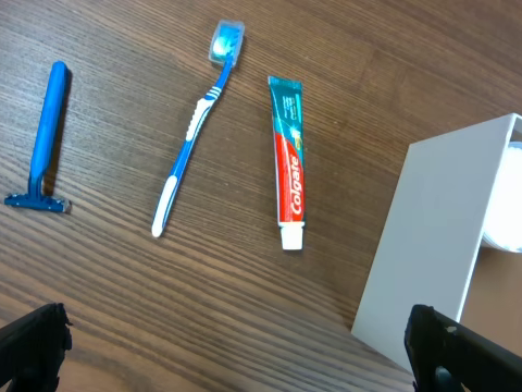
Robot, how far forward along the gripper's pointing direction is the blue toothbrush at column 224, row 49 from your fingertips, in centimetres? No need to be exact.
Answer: 24 centimetres
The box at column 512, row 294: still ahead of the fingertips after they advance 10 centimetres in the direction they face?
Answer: yes
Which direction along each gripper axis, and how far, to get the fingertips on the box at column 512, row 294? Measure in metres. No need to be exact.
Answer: right: 0.27 metres, then down: 0.16 metres, then forward: 0.19 metres
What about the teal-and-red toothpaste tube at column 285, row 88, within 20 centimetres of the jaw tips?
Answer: no
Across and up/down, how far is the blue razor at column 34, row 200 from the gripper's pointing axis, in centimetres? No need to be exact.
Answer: left: 15 centimetres, then down: 4 centimetres
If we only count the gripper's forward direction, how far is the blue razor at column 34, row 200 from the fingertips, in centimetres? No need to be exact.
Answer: 16 centimetres
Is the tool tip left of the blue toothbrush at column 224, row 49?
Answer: no
